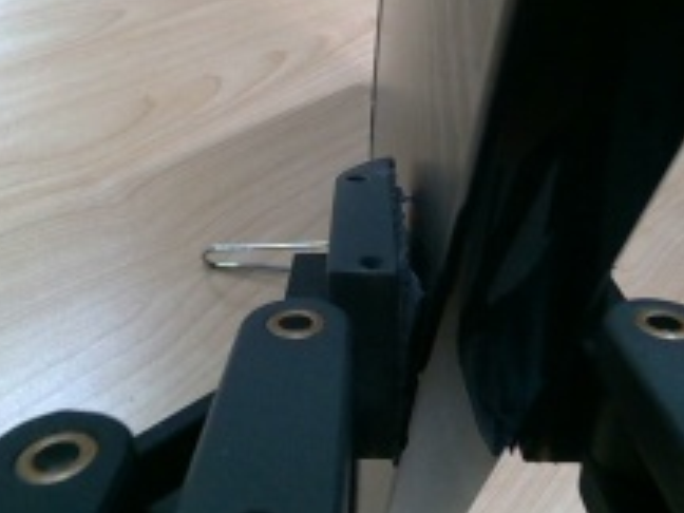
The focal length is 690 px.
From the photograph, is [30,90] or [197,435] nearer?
[197,435]

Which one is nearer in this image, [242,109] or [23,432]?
[23,432]

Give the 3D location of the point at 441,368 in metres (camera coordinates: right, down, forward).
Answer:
(0.012, 0.013, 0.082)

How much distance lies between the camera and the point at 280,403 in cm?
6.5

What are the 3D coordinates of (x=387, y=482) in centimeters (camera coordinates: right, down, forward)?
(0.7, 3.3, 10.4)

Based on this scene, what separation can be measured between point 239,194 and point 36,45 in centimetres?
12.8

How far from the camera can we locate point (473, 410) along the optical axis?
84 mm

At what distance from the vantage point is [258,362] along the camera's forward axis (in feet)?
0.233

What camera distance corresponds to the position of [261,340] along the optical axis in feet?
0.244

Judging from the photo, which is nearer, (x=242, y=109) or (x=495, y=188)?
(x=495, y=188)

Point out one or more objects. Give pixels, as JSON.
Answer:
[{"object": "thin panel", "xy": [432, 68]}]

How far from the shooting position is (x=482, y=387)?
8.0cm

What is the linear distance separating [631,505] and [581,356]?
1.7 centimetres

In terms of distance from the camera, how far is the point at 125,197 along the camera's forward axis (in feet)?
1.022

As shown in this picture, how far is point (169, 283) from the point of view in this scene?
0.297m

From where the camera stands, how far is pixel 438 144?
8.3 centimetres
